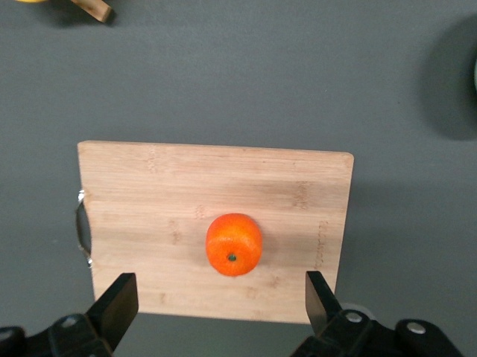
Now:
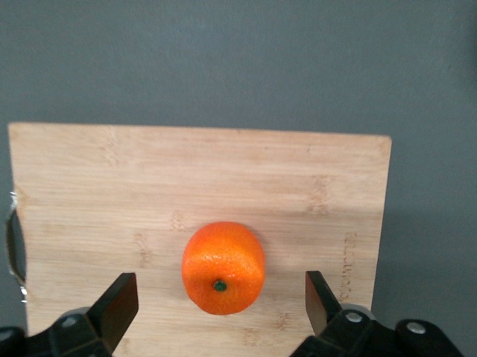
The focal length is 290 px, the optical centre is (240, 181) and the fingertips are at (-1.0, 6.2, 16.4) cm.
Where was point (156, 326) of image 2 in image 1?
[185, 285]
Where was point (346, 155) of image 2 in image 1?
[321, 167]
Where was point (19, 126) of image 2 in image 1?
[85, 144]
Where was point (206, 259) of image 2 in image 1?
[223, 240]
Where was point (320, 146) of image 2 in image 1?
[302, 161]
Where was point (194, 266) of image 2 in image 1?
[215, 245]
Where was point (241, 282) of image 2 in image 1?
[246, 256]
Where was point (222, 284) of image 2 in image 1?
[233, 257]
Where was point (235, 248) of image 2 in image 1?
[241, 233]
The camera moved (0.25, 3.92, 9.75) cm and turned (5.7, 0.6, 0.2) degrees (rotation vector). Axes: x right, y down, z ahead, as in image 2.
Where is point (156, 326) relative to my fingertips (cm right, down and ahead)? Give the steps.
In image 1: (185, 285)
Lens distortion: small
Without the rotation = (185, 285) rotated by (-5.7, -0.6, -0.2) degrees = (180, 319)
Parallax in x = 180 - 156 = 24 px
Pixels from centre = 180 - 240 = -60 px
Depth = (focal length * move right - pixels from centre * move ahead) / parallax = (290 * 0.25 - (-60) * 9.75) / 24 = (72.5 - (-585)) / 24 = 657.5 / 24 = 27.4 cm
Right of the camera: about -8.0 cm
Down from the camera: about 13.9 cm
Offset = (right, down, depth) - fingertips = (-8.0, 13.9, 27.4) - (-1.0, 6.2, 16.4) = (-7.0, 7.7, 11.0) cm
Would the fingertips close on that exact spot? no
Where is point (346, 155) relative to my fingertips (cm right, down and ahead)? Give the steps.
In image 1: (321, 167)
Lens distortion: small
Without the rotation = (321, 167) rotated by (-5.7, -0.6, -0.2) degrees = (318, 196)
Parallax in y = 196 - 155 = 41 px
Pixels from centre = 196 - 181 = 15 px
Depth = (focal length * move down - pixels from centre * move ahead) / parallax = (290 * 3.92 - 15 * 9.75) / 41 = (1136.8 - 146.25) / 41 = 990.55 / 41 = 24.2 cm
Right of the camera = (x - centre x) * depth / focal length = (346 - 240) * 24.2 / 290 = 8.8 cm
Down from the camera = (y - centre y) * depth / focal length = (155 - 181) * 24.2 / 290 = -2.2 cm
Offset = (right, down, depth) - fingertips = (8.8, -2.2, 24.2) - (-1.0, 6.2, 16.4) = (9.8, -8.4, 7.8) cm
Would the fingertips close on that exact spot? no
